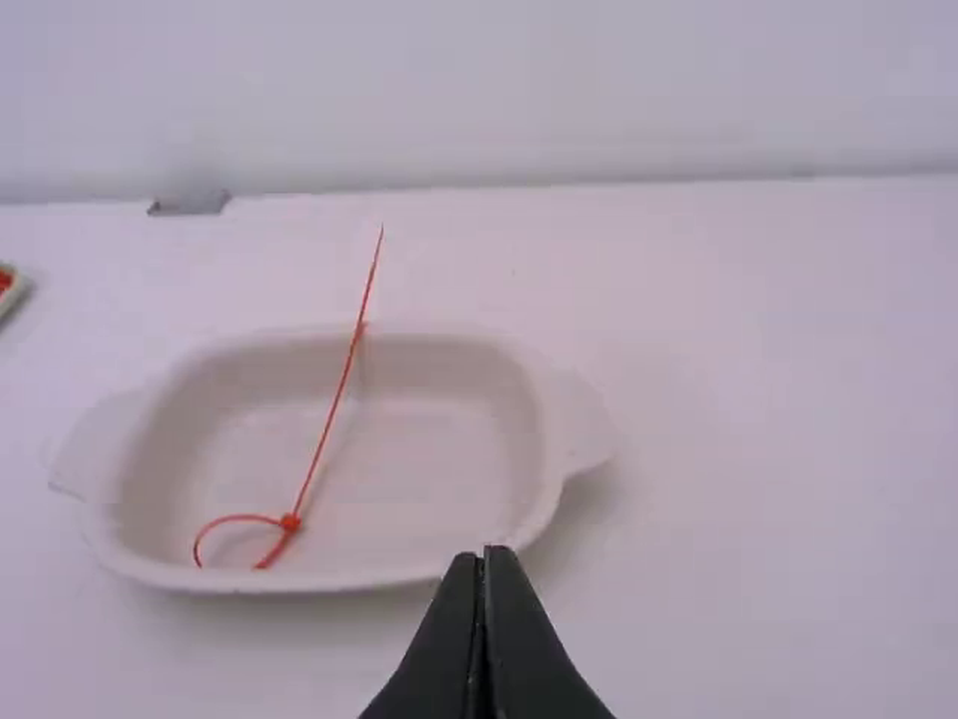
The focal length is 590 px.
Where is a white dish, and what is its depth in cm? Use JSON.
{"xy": [460, 433], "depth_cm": 30.6}
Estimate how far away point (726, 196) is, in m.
0.506
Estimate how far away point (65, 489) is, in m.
0.239
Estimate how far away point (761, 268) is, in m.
0.422
